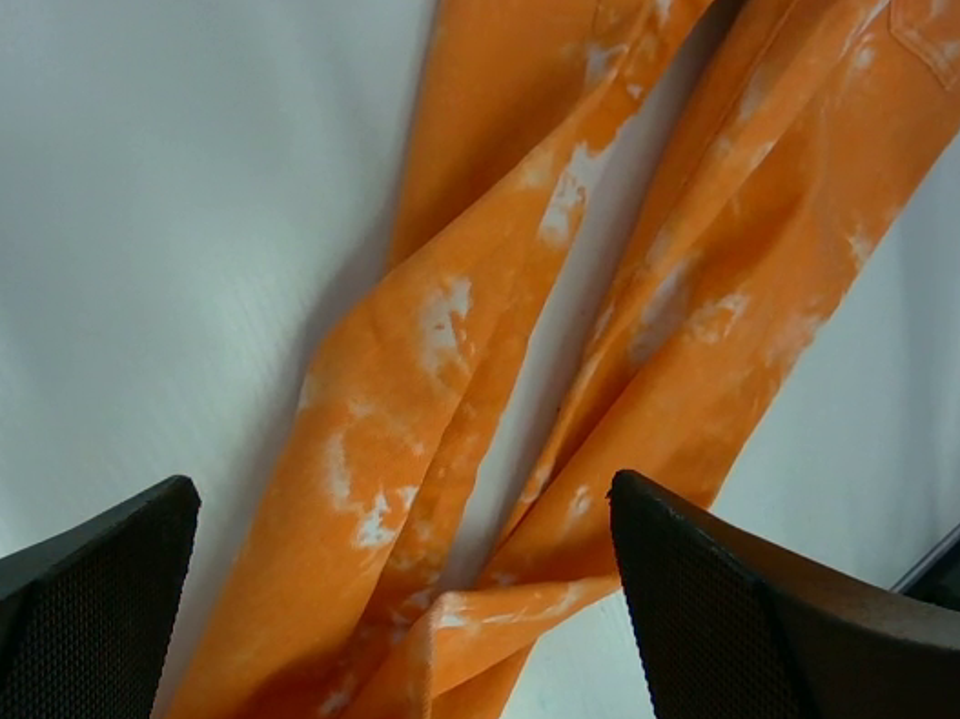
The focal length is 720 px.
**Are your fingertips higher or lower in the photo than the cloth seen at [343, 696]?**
higher

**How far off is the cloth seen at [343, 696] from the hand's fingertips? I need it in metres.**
0.170

